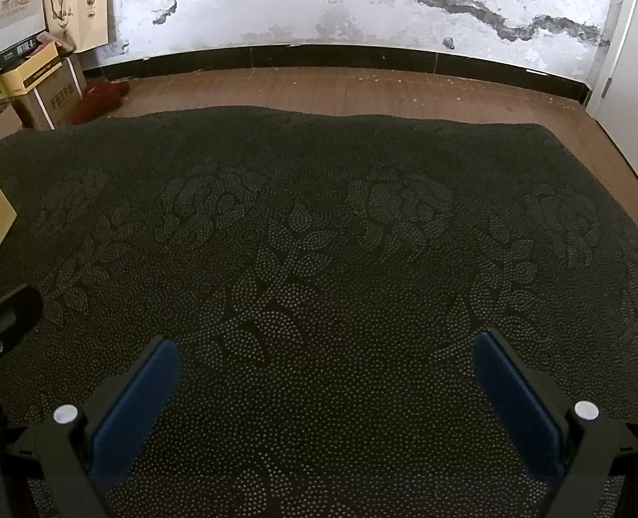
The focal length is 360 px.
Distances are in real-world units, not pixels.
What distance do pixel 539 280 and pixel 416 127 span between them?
209 mm

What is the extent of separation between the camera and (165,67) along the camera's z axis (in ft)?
4.50

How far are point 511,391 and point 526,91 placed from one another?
1.73 m

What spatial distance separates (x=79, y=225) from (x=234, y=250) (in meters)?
0.16

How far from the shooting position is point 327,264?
254mm

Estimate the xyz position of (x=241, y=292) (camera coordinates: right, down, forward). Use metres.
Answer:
(-0.053, 0.023, 0.242)

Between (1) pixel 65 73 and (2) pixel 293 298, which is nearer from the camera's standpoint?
(2) pixel 293 298

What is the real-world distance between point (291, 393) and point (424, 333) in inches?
3.60

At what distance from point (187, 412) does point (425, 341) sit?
154mm

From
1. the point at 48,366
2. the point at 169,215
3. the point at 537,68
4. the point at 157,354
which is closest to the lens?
the point at 157,354

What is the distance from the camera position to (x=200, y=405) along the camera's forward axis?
0.20 metres

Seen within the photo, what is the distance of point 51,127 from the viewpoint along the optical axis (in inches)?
43.03

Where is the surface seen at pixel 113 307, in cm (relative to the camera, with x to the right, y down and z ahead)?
(-15.1, 3.8, 23.3)

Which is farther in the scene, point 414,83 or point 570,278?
point 414,83

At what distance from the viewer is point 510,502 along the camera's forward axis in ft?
0.50

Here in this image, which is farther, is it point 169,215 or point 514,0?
point 514,0

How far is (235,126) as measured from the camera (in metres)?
0.36

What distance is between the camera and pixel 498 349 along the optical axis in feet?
0.29

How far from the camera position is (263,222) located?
278 millimetres

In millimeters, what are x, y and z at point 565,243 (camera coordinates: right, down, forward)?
(215, -10, 261)

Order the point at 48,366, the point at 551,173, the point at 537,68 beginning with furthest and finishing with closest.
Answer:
the point at 537,68
the point at 551,173
the point at 48,366

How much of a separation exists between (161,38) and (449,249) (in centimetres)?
160.4

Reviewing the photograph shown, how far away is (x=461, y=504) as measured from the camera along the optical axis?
0.511ft
